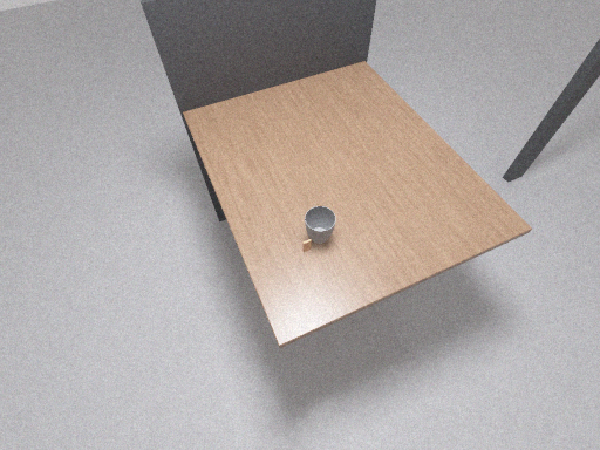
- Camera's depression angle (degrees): 56°
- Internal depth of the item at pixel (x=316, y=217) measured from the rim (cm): 9.5 centimeters
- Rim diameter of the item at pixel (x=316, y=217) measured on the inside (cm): 9.0 centimeters
